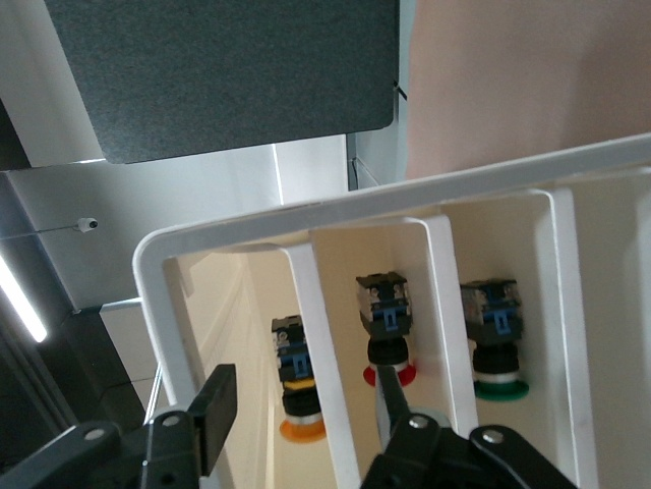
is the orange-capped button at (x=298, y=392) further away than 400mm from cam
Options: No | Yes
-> No
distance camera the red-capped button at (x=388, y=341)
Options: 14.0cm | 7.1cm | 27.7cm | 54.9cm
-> 27.7cm
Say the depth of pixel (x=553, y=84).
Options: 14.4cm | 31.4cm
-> 31.4cm
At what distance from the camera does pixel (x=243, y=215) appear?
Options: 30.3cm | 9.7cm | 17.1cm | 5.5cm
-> 17.1cm
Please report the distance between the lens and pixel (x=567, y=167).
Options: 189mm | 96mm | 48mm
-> 189mm
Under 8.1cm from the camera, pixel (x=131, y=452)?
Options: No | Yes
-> No
